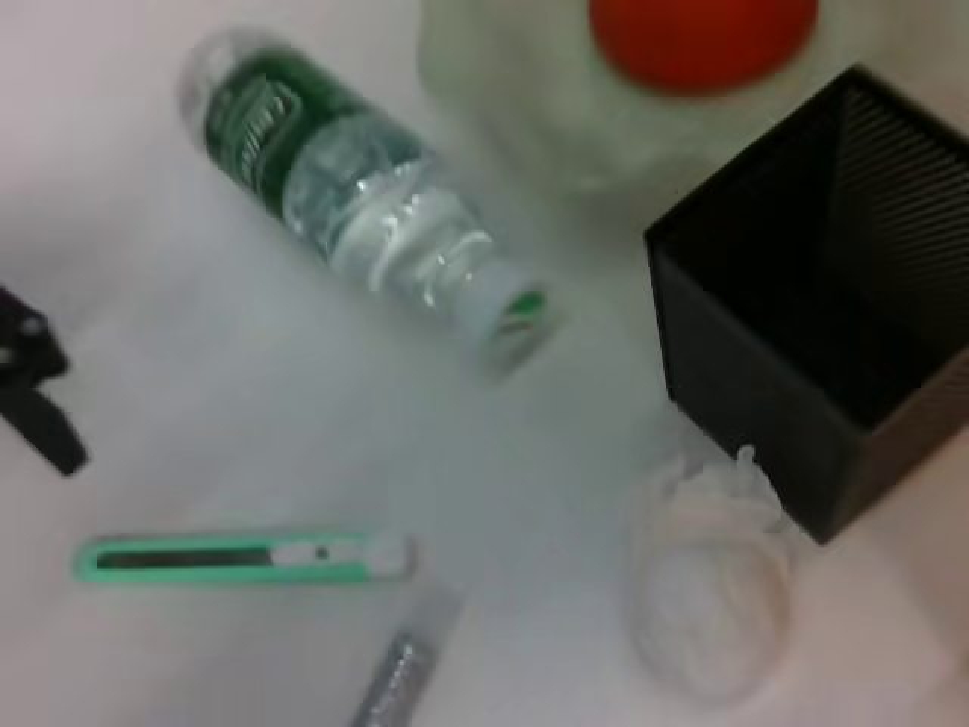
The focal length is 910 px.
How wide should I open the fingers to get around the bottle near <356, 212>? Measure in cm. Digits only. 6
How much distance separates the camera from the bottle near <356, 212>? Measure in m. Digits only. 0.33
